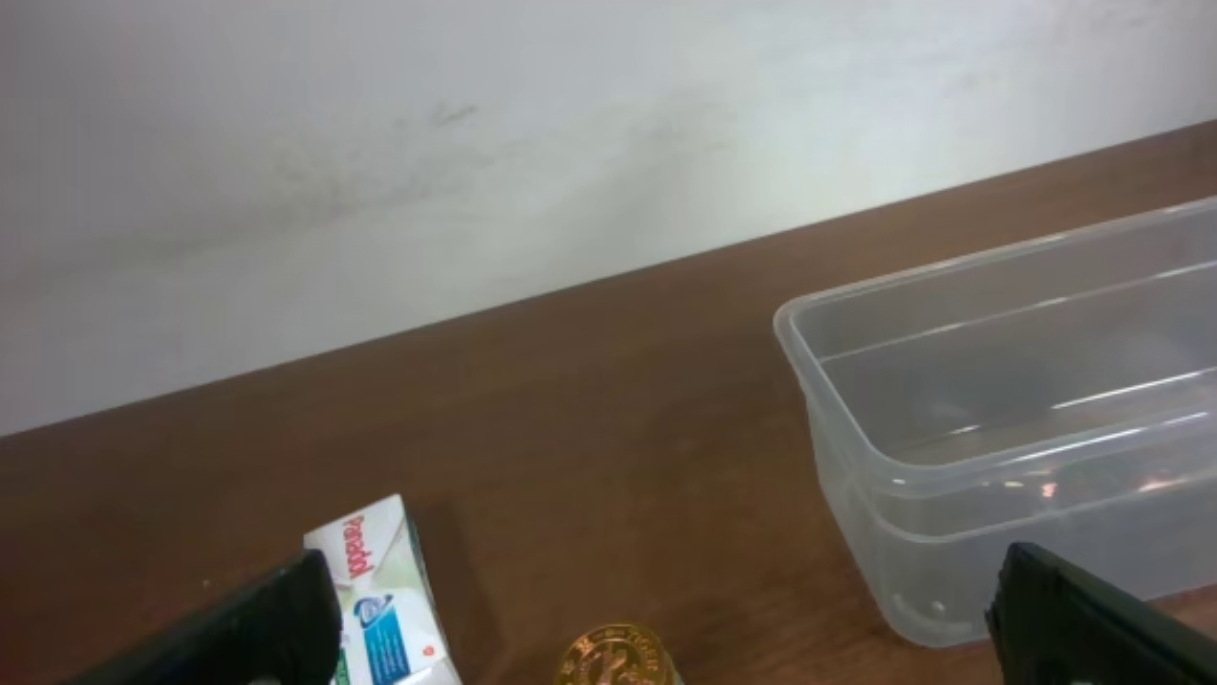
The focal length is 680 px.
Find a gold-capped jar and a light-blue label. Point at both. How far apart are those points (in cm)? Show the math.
Gold-capped jar: pixel (616, 679), depth ≈ 21.8 cm
Light-blue label: pixel (373, 610), depth ≈ 29.3 cm
Offset in the image plane ≈ 11.2 cm
Depth offset = 29.3 - 21.8 = 7.5 cm
Distance = √(offset in the image plane² + depth offset²) = √(11.2² + 7.5²) = 13.5 cm
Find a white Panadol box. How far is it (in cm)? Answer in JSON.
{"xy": [399, 677], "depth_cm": 26.6}
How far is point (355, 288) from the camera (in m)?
0.599
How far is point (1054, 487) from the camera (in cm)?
21.5
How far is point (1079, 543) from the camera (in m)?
0.233
